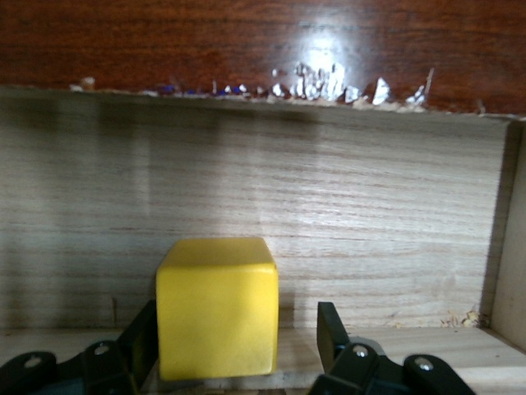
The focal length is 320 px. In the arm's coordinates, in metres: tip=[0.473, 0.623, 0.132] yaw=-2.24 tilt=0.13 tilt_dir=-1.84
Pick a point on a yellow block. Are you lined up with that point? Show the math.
Yellow block: pixel (218, 317)
Where the gripper would land: (244, 314)
Gap right in the image ≈ -0.012 m
Gap up in the image ≈ 0.015 m
Image right, in the arm's axes = (cos(yaw), sin(yaw)) = (cos(-2.24), sin(-2.24)) = (-0.620, -0.784)
Image up, in the arm's axes = (-sin(yaw), cos(yaw)) = (0.784, -0.620)
Move = gap right × image right + gap up × image up = -0.012 × (-0.620, -0.784) + 0.015 × (0.784, -0.620) = (0.019, 0.000) m
Goal = tip + move = (0.473, 0.623) + (0.019, 0.000) = (0.492, 0.623) m
Length of the move = √(0.019² + 0.000²) = 0.019 m
Lined up (within 0.02 m)? 0.019 < 0.02, so yes
